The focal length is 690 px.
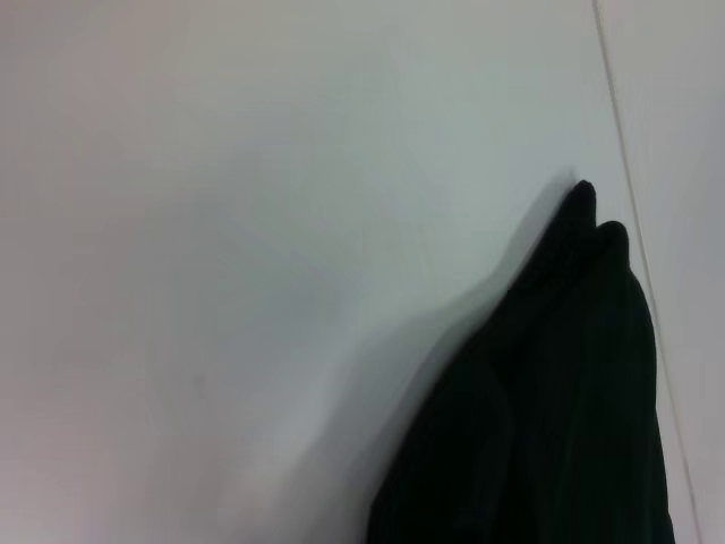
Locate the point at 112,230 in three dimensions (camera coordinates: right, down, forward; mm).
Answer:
(-45, -8, 129)

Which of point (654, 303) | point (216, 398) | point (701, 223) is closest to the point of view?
point (216, 398)

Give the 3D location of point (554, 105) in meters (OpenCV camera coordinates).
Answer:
(0.081, -0.069, 0.282)

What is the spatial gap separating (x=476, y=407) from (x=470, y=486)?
23mm

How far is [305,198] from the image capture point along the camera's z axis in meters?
0.169

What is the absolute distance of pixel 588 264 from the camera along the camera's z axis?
0.867 ft

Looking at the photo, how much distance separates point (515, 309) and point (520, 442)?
0.049m

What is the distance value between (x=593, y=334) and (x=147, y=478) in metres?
0.164

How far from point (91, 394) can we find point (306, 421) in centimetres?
6.0

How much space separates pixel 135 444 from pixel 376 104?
0.108 m

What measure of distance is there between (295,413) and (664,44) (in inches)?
13.36

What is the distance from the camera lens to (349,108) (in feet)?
0.594

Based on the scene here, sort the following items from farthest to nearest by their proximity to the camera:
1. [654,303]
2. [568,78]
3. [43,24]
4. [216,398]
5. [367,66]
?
[654,303], [568,78], [367,66], [216,398], [43,24]

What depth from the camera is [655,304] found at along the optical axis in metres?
0.400

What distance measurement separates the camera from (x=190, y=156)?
0.142 m

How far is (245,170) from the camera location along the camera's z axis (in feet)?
0.504

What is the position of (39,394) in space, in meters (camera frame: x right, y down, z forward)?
(-0.054, 0.020, 0.119)

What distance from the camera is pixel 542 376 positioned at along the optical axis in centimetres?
22.0

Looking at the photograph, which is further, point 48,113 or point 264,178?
point 264,178

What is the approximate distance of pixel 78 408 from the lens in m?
0.125

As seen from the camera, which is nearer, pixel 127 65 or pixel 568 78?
pixel 127 65

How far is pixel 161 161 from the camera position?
0.137m

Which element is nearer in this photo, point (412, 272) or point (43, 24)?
point (43, 24)
